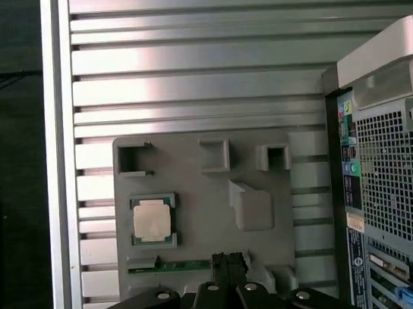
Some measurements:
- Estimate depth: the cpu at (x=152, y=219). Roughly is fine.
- Depth: 36 cm.
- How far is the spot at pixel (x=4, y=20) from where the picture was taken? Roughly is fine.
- It's 122 cm away.
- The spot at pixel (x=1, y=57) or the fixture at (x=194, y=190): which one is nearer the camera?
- The fixture at (x=194, y=190).
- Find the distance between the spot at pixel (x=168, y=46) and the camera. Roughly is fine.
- It's 38 cm away.
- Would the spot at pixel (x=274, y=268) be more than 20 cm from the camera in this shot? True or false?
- true
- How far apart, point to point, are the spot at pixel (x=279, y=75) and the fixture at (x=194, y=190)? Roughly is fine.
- approx 18 cm
